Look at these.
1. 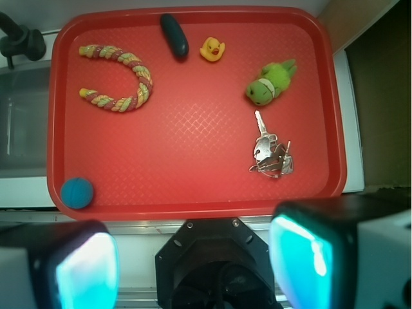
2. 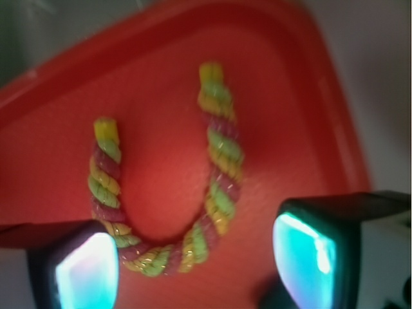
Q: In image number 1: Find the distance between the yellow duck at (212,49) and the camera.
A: Maybe 29.3 cm.
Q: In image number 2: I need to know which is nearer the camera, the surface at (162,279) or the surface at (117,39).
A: the surface at (117,39)
